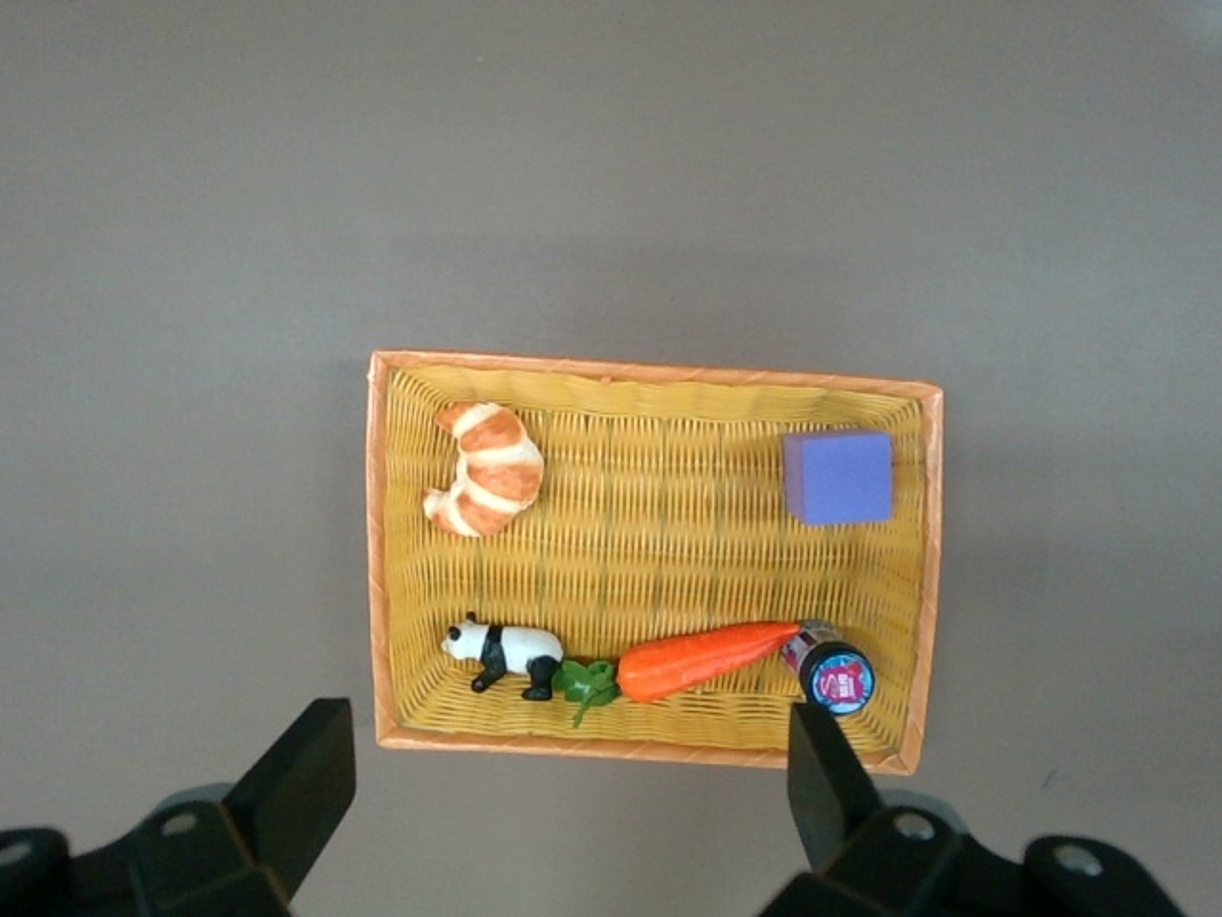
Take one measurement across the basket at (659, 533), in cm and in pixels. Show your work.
Physical size ≈ 39.5 cm
Edge pixels: (370, 547), (936, 576)
Size in the image = √((936 − 370)² + (576 − 547)²) = 567 px
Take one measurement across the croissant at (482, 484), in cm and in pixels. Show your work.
Physical size ≈ 9.5 cm
Edge pixels: (475, 535), (495, 405)
Size in the image = √((495 − 475)² + (535 − 405)²) = 132 px
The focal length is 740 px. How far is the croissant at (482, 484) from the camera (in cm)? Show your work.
Depth = focal length × physical size / size in the image = 740 × 9.5 / 132 = 53.3 cm
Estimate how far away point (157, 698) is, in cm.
59.0
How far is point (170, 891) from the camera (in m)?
0.088
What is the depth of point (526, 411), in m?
0.563
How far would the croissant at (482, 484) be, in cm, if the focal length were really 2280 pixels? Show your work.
Depth = focal length × physical size / size in the image = 2280 × 9.5 / 132 = 164.1 cm
